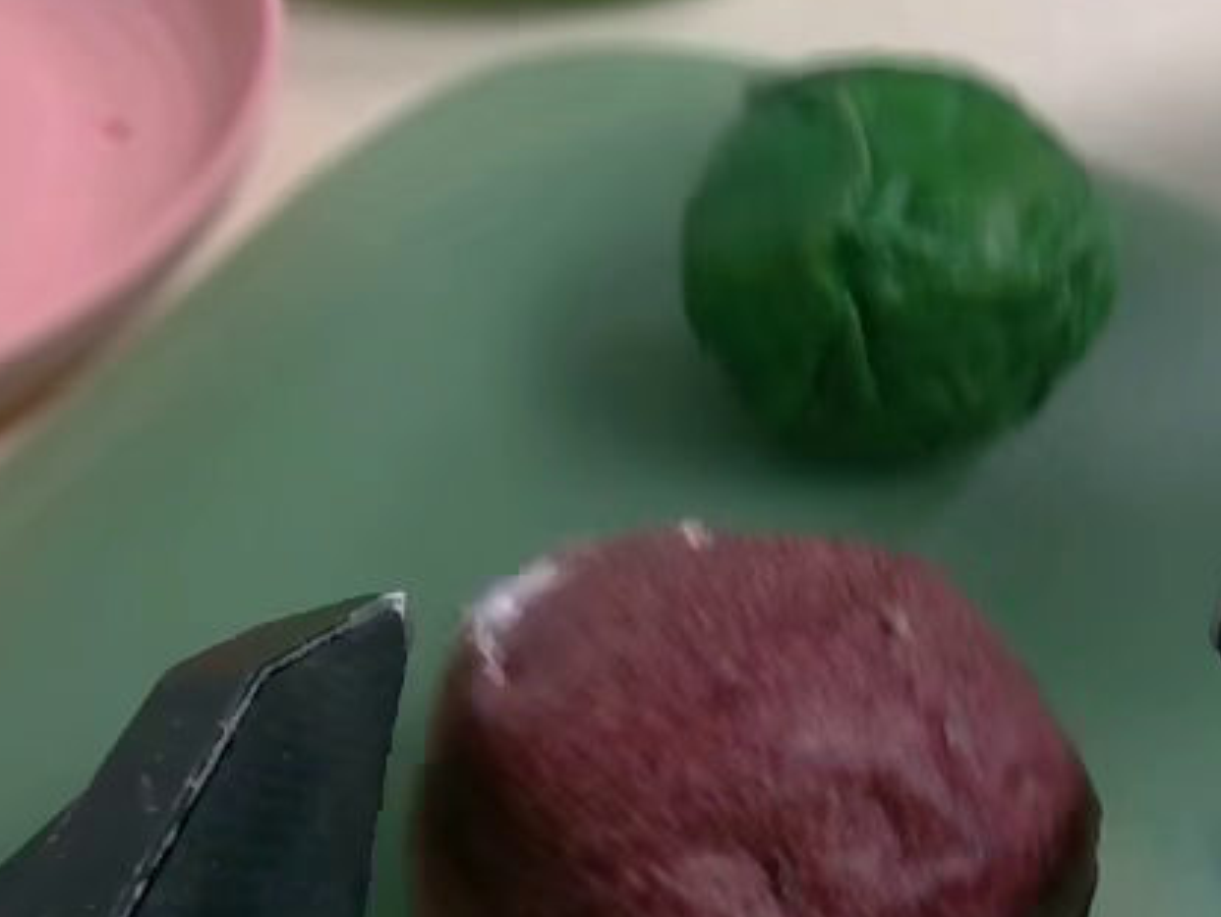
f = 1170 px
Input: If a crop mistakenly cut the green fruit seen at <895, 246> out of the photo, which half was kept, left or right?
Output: left
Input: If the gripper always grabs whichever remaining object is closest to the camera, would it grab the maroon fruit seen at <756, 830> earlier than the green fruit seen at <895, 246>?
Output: yes
